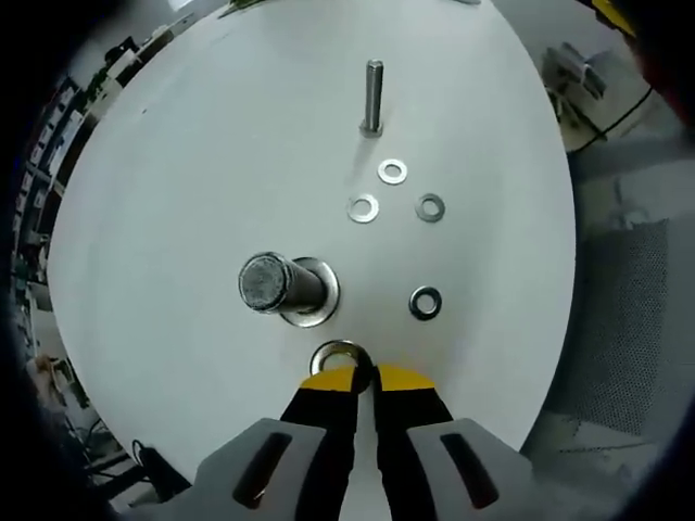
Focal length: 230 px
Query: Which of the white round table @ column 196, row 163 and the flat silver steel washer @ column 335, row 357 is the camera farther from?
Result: The white round table.
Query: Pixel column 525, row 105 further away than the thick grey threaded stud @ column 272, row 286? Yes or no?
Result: Yes.
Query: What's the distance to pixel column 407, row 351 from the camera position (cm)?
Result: Roughly 12.5cm.
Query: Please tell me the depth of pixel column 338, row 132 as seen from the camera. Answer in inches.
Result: Roughly 5.9in.
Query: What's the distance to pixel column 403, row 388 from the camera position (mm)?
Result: Roughly 80mm.
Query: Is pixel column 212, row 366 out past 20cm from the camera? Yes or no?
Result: No.
